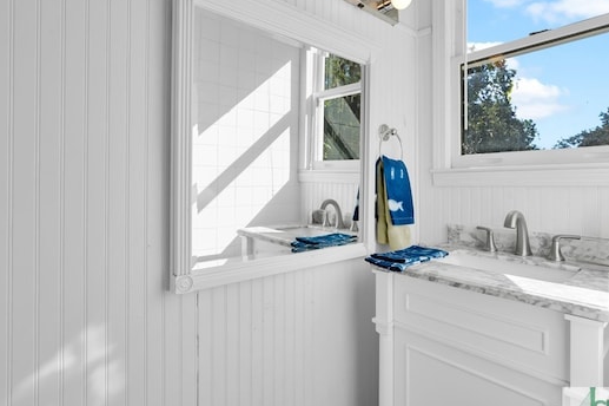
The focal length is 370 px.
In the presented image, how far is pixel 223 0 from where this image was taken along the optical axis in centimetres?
102

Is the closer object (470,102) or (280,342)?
(280,342)

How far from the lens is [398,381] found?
1.36 meters

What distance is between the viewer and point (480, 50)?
159 cm

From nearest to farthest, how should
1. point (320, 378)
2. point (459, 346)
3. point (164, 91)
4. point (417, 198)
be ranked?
1. point (164, 91)
2. point (459, 346)
3. point (320, 378)
4. point (417, 198)

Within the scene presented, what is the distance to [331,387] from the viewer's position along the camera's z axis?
4.83 feet

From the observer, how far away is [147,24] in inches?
36.8

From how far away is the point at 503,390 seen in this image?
1084mm

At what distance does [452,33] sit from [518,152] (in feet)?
2.12

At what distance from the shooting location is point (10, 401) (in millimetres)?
804

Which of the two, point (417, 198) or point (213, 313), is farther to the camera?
point (417, 198)

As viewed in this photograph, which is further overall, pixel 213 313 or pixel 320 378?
pixel 320 378

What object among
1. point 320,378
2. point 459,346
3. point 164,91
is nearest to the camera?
point 164,91

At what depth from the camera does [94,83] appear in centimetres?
86

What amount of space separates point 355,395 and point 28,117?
1.50 metres

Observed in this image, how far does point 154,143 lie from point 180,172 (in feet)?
0.34

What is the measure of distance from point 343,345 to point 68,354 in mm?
981

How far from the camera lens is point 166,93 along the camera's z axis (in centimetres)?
98

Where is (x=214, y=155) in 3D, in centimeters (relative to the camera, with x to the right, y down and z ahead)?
(-26, -14, 104)

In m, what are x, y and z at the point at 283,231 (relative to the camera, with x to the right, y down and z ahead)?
(-0.07, 0.10, 1.26)

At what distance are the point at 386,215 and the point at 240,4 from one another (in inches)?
37.8

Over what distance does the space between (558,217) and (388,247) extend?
0.64 metres

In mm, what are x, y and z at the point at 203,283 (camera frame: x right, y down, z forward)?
(-283, 224, 1035)
